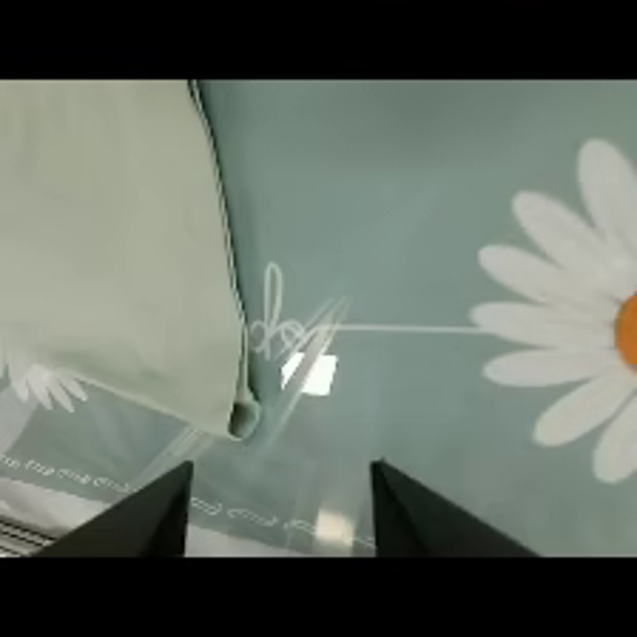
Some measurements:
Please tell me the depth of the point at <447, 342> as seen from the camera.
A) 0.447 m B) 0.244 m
B) 0.244 m
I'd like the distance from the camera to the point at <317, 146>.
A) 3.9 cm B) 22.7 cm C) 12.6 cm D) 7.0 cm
B) 22.7 cm
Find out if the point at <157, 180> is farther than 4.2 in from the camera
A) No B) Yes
B) Yes
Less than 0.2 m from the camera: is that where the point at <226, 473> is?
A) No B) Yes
A) No
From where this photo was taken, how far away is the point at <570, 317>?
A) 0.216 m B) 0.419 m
A) 0.216 m
